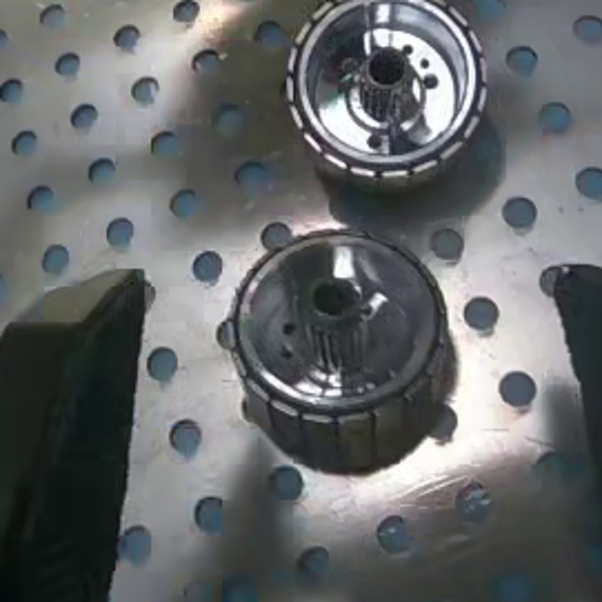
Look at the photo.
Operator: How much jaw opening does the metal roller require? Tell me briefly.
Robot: Just about 0.036 m.
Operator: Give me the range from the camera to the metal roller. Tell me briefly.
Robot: Roughly 0.149 m.
